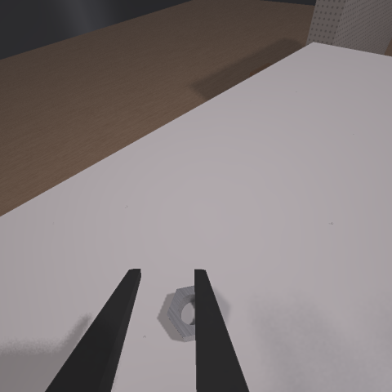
<question>The surface at x=131, y=147 and the nut @ x=178, y=307: which one is nearer to the camera?
a: the nut @ x=178, y=307
b: the surface at x=131, y=147</question>
<answer>a</answer>
<question>How far back from the lens is the surface at x=190, y=376?
a: 18.6 cm
b: 9.9 cm</question>
<answer>a</answer>
<question>How far back from the lens is the surface at x=284, y=391?
a: 27.4 cm
b: 17.7 cm</question>
<answer>b</answer>
<question>Checking: how far is the surface at x=191, y=112 from my camera right now?
a: 9.4 cm
b: 20.4 cm
c: 4.3 cm
d: 44.6 cm</question>
<answer>d</answer>
<question>distance camera the surface at x=376, y=149
a: 51.4 cm
b: 22.5 cm
c: 34.0 cm</question>
<answer>c</answer>
<question>Identify the one closer to the camera: the surface at x=363, y=30 or the surface at x=134, y=220.
a: the surface at x=363, y=30
b: the surface at x=134, y=220</question>
<answer>b</answer>
